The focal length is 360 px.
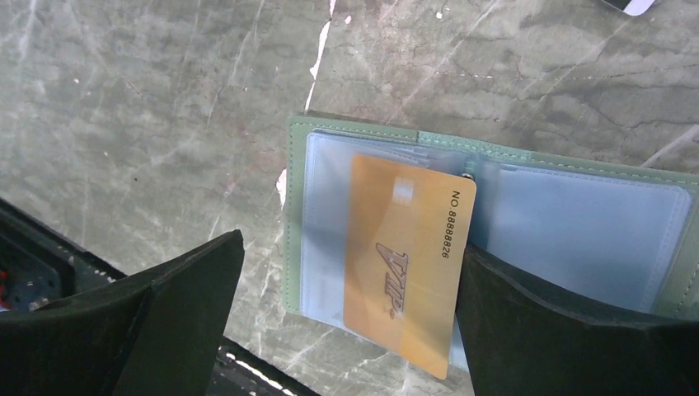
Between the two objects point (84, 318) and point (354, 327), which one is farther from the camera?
point (354, 327)

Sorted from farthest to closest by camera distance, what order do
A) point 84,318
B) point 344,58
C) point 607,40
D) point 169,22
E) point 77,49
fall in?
point 77,49, point 169,22, point 344,58, point 607,40, point 84,318

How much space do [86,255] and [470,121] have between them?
27.9cm

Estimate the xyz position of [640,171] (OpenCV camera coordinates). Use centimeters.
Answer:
(9.9, -0.9, 12.3)

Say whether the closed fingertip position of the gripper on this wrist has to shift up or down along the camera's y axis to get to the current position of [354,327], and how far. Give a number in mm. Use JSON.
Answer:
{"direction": "down", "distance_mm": 43}

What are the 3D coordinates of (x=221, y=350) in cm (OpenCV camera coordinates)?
(-8.7, 9.9, 22.8)

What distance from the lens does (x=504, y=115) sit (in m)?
0.134

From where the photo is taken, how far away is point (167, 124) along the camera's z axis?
19.4 centimetres

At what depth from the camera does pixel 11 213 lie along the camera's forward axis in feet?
0.908

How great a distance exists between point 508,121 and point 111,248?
0.845ft

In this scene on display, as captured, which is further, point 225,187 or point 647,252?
point 225,187

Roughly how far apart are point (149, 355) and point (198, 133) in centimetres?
13.0

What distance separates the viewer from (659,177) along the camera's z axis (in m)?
0.121

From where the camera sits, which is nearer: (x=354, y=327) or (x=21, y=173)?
(x=354, y=327)

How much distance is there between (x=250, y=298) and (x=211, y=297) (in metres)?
0.093

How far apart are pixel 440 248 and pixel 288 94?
0.312ft

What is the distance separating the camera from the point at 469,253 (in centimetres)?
12.2

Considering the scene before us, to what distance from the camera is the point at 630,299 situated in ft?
0.416

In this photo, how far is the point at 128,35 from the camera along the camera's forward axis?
18.7cm

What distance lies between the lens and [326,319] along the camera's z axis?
0.177 metres

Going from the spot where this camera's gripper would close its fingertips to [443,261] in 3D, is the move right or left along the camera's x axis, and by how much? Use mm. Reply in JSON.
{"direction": "right", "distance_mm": 38}

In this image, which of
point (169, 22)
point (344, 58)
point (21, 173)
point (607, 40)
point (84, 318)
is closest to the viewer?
point (84, 318)

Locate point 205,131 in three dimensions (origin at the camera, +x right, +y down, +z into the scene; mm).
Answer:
(-78, -34, 186)

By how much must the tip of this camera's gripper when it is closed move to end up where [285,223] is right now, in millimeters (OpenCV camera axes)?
(-30, -5, 33)

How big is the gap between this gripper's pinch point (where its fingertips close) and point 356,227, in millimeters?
10

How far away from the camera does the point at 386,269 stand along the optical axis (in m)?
0.150

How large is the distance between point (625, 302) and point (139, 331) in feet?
0.505
